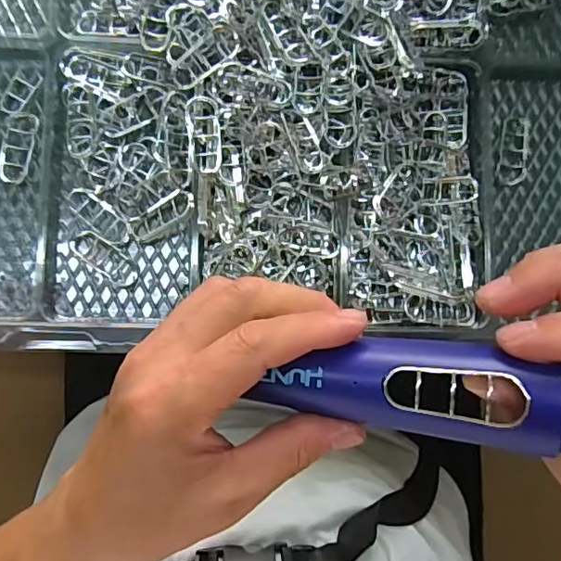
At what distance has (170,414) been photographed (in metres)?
0.19

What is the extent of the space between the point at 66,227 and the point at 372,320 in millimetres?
231

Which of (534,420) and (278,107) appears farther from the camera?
(278,107)

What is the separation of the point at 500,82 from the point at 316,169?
173 mm

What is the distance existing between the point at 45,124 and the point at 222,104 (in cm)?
13.0

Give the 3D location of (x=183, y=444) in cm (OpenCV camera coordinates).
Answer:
(-3.7, 6.1, 19.7)

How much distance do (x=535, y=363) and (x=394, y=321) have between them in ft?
0.62

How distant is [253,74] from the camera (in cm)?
36.2

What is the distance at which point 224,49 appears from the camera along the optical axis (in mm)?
358

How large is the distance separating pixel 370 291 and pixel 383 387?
0.18 m

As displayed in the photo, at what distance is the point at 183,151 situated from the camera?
371 millimetres

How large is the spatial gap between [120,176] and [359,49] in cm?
19.3

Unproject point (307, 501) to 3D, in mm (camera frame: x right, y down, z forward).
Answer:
(17, 148, 358)

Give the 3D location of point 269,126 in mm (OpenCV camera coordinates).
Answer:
(-9, -108, 366)

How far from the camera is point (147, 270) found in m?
0.38

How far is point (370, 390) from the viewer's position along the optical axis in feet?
0.68

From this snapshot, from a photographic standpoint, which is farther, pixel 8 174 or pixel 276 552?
pixel 8 174

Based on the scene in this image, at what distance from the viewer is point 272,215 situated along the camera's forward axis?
1.206ft

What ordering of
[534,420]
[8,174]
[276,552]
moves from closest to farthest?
[534,420], [276,552], [8,174]

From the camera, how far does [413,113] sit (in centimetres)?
39.4

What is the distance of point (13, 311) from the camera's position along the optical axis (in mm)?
357

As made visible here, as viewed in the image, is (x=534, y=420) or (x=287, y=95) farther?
(x=287, y=95)

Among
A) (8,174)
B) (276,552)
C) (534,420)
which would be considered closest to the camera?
(534,420)
